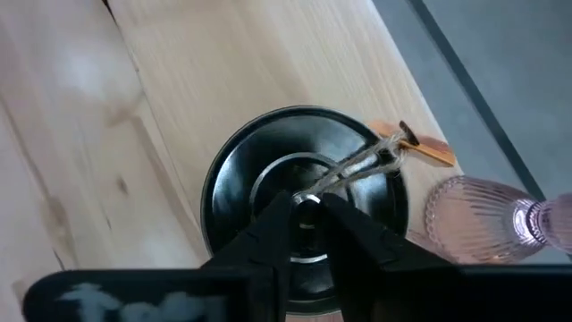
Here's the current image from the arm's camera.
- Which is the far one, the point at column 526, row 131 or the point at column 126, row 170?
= point at column 526, row 131
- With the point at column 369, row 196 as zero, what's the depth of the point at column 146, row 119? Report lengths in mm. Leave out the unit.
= 183
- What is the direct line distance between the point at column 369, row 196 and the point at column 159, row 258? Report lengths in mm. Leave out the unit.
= 253
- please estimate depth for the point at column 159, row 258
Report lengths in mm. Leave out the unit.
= 309
